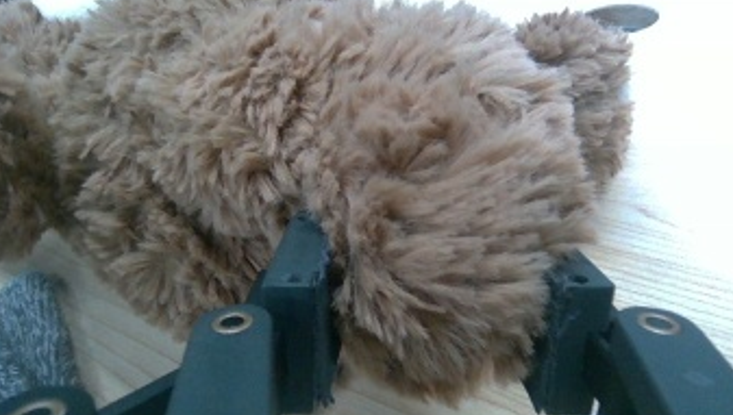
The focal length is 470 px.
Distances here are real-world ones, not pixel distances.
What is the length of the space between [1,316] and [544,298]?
0.779ft

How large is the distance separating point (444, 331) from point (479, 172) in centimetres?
2.9

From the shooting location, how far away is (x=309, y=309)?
0.245 feet

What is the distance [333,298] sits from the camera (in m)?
0.08

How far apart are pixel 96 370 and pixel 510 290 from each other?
0.598ft

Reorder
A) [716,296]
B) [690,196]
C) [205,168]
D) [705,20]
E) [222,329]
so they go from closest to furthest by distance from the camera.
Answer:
[222,329] < [205,168] < [716,296] < [690,196] < [705,20]

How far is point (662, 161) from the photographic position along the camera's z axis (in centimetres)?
20.3

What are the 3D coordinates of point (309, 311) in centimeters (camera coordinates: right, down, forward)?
(-0.9, 1.7, 7.5)

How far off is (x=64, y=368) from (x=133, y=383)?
2.8 centimetres

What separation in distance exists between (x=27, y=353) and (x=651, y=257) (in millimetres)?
244

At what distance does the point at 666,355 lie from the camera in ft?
0.20

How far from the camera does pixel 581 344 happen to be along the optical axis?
0.249 ft

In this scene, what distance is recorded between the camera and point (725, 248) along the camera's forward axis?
163 mm

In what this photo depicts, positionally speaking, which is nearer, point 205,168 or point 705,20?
point 205,168

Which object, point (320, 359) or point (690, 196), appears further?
point (690, 196)

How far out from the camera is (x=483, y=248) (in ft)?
0.27

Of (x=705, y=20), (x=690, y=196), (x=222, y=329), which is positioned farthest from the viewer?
(x=705, y=20)

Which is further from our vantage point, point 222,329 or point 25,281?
point 25,281

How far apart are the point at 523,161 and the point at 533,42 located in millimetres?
98

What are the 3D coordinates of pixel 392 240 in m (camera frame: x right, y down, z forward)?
(0.005, 0.006, 0.084)

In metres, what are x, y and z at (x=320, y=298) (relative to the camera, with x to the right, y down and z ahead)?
(-0.008, 0.015, 0.078)

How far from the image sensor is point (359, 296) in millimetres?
83

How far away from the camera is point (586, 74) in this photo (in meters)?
0.16
